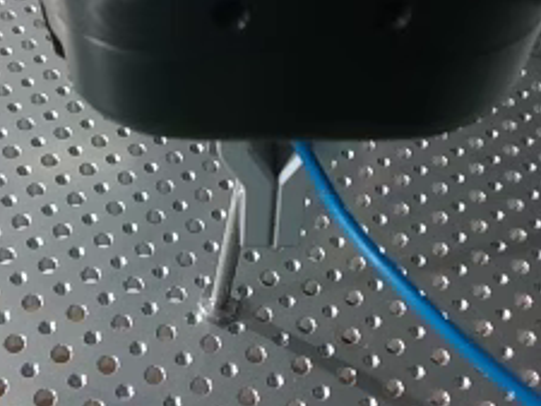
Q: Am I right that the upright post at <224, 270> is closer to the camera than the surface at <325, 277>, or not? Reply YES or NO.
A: YES
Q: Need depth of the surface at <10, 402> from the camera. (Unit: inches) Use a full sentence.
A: The distance between the lens and the surface at <10, 402> is 11.3 in.
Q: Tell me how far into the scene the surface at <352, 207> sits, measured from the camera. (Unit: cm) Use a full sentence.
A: Along the camera's viewing axis, the surface at <352, 207> is 37.7 cm out.
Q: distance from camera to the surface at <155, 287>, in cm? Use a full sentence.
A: In this image, the depth of the surface at <155, 287> is roughly 33.0 cm.
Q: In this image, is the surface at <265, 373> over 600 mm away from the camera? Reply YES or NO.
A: NO
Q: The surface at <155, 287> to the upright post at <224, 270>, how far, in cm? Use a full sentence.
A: The vector from the surface at <155, 287> to the upright post at <224, 270> has a length of 4.5 cm.
